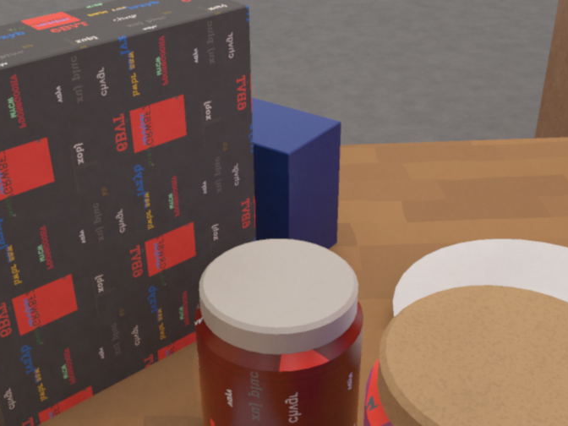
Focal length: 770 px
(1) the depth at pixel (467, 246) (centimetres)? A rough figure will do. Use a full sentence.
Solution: From where the picture was taken, pixel (467, 246) is about 54cm away.
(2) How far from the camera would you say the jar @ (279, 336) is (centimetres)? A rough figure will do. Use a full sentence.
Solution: The estimated depth of the jar @ (279, 336) from the camera is 33cm.
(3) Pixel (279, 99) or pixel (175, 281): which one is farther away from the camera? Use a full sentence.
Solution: Comparing pixel (175, 281) and pixel (279, 99), the more distant object is pixel (279, 99).
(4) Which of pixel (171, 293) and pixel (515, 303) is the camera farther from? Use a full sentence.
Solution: Between pixel (171, 293) and pixel (515, 303), the more distant from the lens is pixel (171, 293).
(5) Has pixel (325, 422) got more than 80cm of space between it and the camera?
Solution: no
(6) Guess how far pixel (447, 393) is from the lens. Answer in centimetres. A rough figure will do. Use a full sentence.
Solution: Pixel (447, 393) sits 23cm from the camera.
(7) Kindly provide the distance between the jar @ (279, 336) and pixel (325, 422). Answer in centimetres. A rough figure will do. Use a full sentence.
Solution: From the jar @ (279, 336) to pixel (325, 422) it is 6cm.
